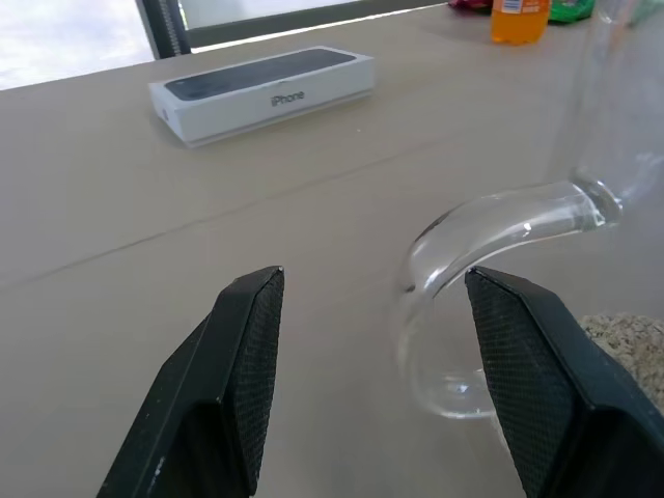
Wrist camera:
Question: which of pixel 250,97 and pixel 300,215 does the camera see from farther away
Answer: pixel 250,97

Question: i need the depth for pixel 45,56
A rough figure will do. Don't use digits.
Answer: sixty-seven centimetres

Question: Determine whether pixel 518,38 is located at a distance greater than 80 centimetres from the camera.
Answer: no

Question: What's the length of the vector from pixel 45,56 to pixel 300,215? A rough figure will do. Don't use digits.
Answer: seventy centimetres

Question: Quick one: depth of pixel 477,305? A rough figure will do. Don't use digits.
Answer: ten centimetres

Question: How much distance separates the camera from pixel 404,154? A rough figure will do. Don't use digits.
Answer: twenty-nine centimetres

